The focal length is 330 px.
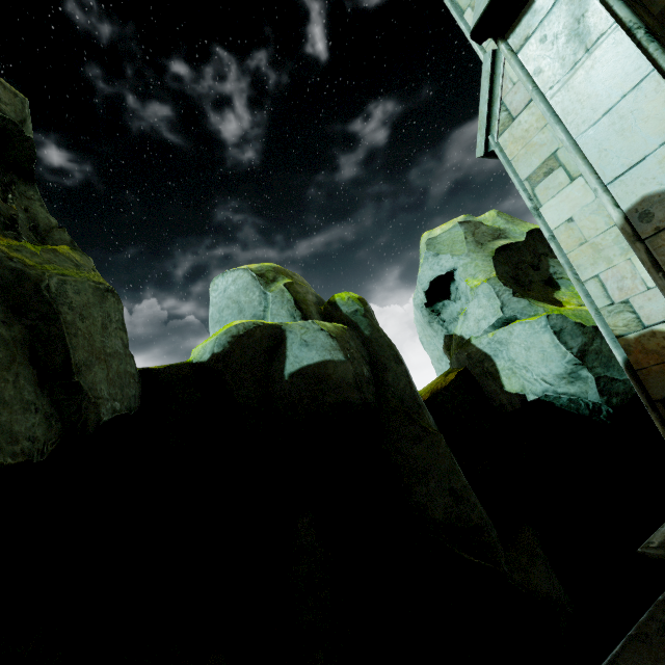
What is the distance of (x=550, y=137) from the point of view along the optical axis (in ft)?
14.7

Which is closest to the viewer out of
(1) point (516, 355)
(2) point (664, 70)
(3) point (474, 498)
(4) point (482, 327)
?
(2) point (664, 70)

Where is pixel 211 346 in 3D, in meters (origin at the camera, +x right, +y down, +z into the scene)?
(-1.80, 0.21, 4.94)

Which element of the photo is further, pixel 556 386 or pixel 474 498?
pixel 556 386

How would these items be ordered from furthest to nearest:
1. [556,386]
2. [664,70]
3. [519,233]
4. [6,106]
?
[519,233] > [556,386] > [6,106] > [664,70]

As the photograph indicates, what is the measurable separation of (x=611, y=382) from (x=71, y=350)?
7.13 meters

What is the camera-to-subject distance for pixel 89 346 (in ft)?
11.0

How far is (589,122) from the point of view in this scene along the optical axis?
9.69 ft

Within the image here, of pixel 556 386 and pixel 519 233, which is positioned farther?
pixel 519 233

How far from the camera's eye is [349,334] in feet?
17.5

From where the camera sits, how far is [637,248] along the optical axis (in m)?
2.79

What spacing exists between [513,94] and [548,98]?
6.71 ft

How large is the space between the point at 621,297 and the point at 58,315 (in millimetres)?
6166

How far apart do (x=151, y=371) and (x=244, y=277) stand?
268 centimetres

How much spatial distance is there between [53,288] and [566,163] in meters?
6.07

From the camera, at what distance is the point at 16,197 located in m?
3.88

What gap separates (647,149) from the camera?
2652 mm

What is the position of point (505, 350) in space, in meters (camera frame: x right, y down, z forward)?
(3.17, 0.33, 6.10)

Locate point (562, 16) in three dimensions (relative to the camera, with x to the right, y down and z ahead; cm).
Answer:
(207, -285, 299)

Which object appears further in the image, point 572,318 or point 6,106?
point 572,318

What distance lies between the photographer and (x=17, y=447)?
2.49 m

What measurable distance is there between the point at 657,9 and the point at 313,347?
4.74 m

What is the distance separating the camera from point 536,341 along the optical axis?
221 inches
